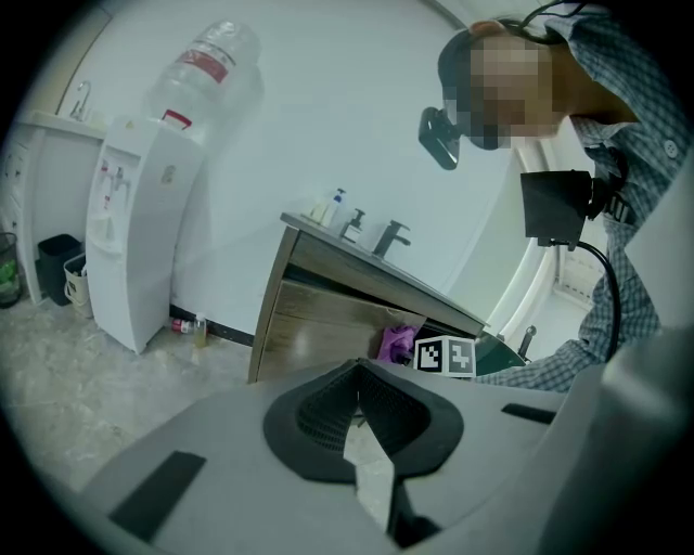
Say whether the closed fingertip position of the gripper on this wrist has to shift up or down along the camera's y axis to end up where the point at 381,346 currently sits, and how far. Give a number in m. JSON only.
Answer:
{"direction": "down", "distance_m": 0.120}

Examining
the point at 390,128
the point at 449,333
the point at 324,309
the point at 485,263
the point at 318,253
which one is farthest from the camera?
the point at 485,263

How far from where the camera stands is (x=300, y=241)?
0.775 feet

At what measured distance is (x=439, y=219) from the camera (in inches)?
33.51

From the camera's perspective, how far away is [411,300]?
0.353 meters

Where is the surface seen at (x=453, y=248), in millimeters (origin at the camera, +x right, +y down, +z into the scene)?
(659, -185, 968)

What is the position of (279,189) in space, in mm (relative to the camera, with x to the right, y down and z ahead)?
(-299, -356, 584)

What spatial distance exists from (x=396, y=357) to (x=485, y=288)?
1.570 m

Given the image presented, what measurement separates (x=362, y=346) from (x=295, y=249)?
0.863 feet

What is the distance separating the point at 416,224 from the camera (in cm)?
82.0

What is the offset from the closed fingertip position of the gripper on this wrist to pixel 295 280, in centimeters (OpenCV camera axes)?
(-10.1, -4.8, 14.7)

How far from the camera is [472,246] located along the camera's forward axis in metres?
1.019

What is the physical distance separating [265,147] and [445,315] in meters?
0.879

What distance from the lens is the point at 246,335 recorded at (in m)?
0.747

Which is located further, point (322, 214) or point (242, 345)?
point (242, 345)

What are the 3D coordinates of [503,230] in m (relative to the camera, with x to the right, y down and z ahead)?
(1.379, -0.428, 1.159)

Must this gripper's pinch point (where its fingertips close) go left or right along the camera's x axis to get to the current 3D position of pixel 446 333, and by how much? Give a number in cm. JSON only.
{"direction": "right", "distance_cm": 30.1}

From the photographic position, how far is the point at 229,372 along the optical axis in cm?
58.8

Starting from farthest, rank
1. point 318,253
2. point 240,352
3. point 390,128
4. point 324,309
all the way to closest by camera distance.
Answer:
1. point 240,352
2. point 390,128
3. point 324,309
4. point 318,253

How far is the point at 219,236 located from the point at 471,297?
72.31 inches

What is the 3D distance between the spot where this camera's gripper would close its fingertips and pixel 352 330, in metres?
0.230

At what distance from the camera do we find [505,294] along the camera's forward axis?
1579 mm

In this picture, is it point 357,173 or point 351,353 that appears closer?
point 351,353

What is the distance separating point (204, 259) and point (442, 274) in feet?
4.380

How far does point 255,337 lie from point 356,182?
0.685m

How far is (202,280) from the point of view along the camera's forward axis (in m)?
0.599
